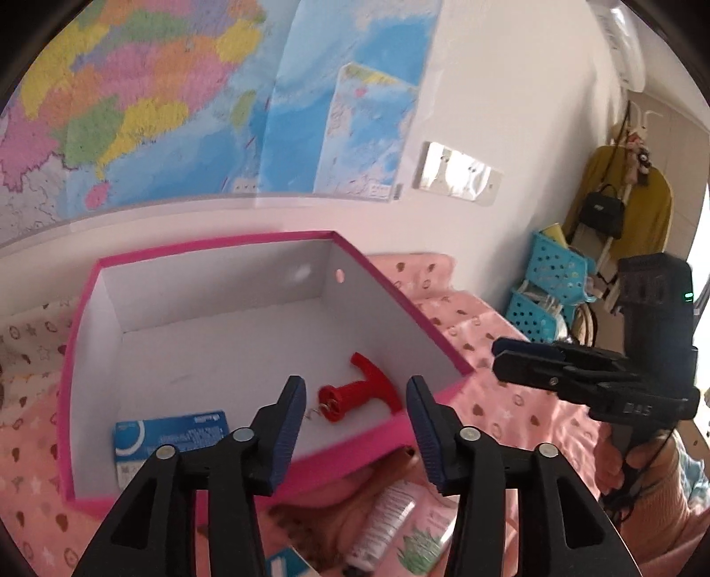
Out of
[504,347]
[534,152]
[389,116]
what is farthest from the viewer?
[534,152]

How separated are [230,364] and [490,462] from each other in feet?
0.88

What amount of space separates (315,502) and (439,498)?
10.8 cm

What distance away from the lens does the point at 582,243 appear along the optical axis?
84.9 centimetres

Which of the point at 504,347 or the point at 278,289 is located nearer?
the point at 504,347

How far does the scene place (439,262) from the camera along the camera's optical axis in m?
0.51

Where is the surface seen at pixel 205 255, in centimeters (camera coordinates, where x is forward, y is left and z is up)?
(25.9, 16.2, 6.1)

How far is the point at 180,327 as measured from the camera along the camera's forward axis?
283 mm

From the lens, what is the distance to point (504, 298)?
878 mm

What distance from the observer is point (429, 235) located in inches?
19.35

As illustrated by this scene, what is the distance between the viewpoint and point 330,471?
0.16 metres

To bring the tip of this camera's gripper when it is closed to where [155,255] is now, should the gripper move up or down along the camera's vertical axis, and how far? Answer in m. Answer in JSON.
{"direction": "up", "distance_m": 0.093}

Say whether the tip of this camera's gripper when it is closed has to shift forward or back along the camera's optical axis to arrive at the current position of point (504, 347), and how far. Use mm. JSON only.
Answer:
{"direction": "forward", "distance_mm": 41}

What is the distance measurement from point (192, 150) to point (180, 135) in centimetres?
2.4

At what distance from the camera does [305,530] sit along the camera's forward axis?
0.503 feet

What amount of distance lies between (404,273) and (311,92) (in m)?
0.33

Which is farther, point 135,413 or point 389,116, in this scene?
point 389,116

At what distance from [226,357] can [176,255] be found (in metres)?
0.12

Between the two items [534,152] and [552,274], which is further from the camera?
[552,274]

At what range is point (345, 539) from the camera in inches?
6.31

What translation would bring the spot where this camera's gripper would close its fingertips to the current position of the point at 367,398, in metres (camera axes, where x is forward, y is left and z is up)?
(0.139, -0.012, -0.053)

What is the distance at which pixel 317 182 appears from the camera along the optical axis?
1.053ft

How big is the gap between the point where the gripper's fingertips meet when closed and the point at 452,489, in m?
0.07

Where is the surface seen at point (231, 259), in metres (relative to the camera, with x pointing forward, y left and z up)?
(0.281, 0.140, 0.059)

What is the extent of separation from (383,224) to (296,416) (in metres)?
0.38

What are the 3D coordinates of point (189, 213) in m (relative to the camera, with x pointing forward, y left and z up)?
(0.258, 0.192, 0.114)

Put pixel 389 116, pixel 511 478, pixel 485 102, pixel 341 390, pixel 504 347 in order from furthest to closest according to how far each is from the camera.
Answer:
pixel 485 102 → pixel 389 116 → pixel 341 390 → pixel 504 347 → pixel 511 478
